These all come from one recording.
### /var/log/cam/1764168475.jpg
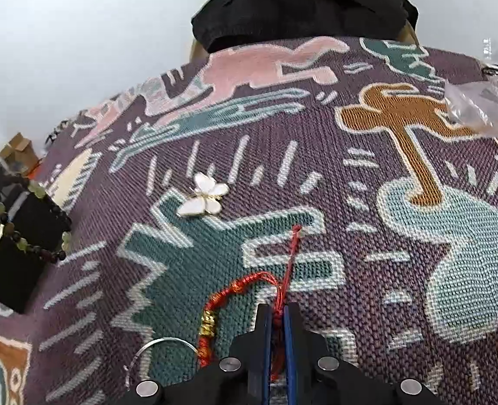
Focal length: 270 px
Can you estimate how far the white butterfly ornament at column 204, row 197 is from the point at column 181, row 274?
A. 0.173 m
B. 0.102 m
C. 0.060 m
C
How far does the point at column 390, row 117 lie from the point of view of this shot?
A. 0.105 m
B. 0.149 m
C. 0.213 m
C
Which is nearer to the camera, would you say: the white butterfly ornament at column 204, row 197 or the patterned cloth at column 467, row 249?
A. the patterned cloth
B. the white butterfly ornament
A
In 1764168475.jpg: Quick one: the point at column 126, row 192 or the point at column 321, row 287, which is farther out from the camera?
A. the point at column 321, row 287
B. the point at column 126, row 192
B
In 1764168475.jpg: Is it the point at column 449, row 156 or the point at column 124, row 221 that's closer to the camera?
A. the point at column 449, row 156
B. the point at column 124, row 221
A
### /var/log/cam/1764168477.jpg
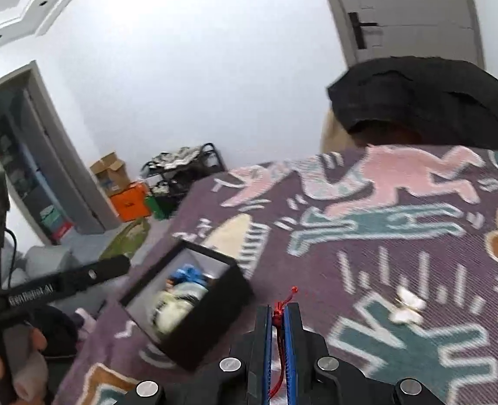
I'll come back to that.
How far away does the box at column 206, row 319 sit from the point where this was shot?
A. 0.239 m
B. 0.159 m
A
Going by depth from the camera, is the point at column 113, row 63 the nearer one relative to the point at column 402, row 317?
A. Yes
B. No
B
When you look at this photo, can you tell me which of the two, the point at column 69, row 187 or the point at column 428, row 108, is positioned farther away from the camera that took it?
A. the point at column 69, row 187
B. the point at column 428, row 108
A
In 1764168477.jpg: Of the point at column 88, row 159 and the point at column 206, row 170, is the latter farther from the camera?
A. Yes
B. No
B
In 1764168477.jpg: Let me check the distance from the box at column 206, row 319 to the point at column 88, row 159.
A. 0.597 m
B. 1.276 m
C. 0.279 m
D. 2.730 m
D
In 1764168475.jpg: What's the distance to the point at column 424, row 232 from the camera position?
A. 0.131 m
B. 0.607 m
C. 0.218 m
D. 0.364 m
A
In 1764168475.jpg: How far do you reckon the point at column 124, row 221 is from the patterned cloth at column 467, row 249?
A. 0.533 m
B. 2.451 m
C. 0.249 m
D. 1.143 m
C
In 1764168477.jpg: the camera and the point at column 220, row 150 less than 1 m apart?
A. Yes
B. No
B
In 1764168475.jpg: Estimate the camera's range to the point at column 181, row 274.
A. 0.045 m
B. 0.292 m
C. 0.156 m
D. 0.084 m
C
